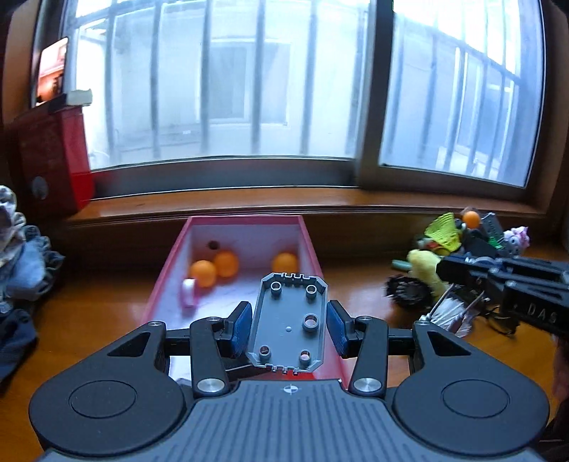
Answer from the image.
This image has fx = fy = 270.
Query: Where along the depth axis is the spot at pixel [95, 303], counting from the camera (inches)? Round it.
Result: Around 13 in.
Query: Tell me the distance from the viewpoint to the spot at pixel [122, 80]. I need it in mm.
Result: Maybe 427 mm.
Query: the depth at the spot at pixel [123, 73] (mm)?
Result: It's about 420 mm away.
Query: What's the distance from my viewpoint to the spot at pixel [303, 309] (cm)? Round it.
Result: Roughly 15 cm.
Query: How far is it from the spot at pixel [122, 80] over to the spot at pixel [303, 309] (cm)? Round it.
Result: 63 cm or so.
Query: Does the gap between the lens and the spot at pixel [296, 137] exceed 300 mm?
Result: yes
